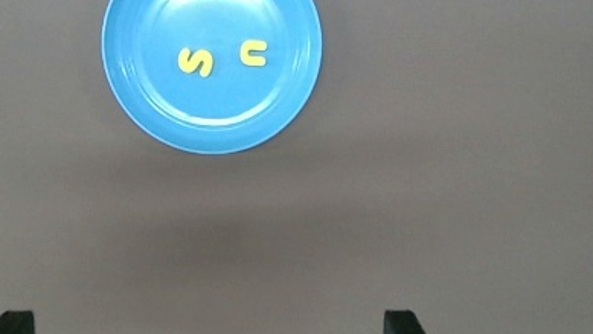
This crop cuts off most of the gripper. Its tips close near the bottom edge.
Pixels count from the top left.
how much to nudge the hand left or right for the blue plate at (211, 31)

2.5 cm left

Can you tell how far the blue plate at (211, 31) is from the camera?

roughly 54.6 cm

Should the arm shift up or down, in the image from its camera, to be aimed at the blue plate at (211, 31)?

up

